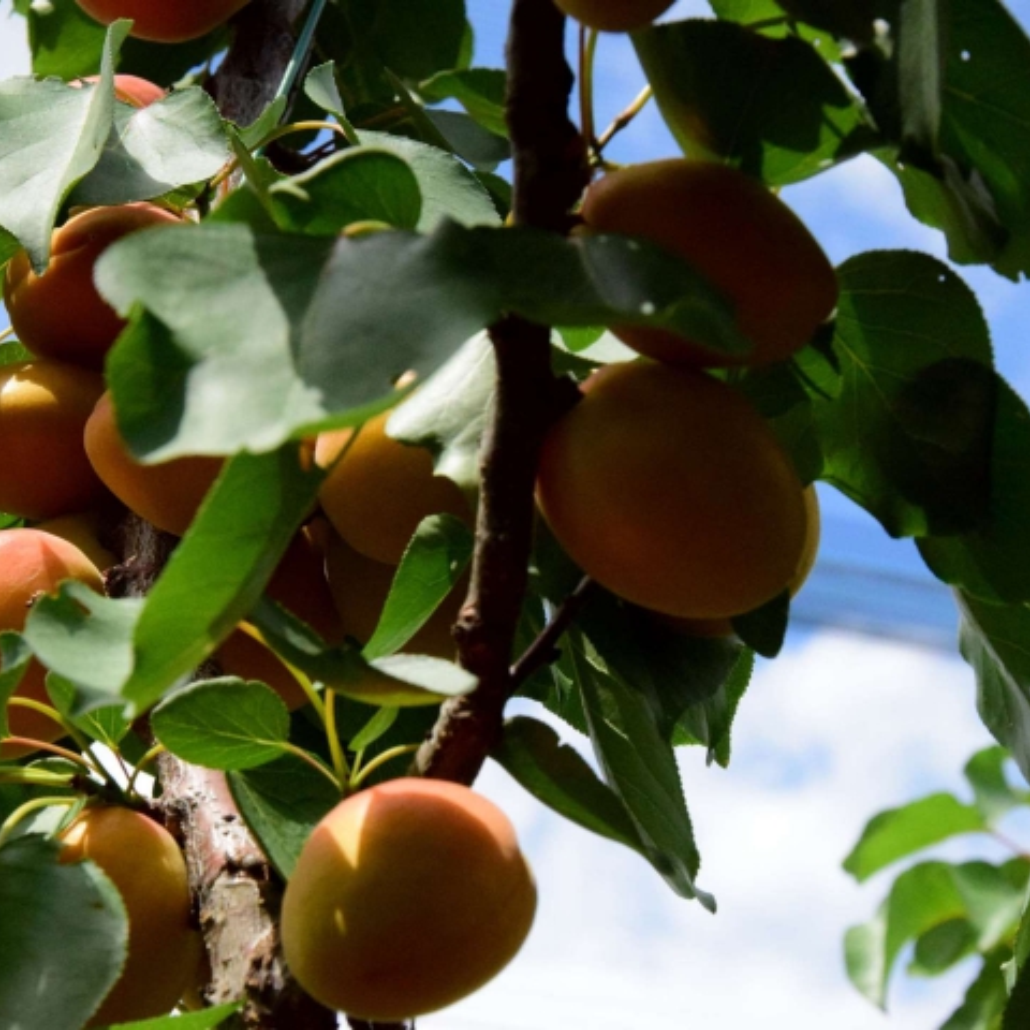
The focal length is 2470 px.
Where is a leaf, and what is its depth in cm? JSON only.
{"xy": [316, 318], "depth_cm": 37.6}
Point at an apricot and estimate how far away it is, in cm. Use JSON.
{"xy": [672, 492], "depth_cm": 41.4}
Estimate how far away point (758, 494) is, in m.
0.421
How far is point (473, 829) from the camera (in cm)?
41.5
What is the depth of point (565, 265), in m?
0.392
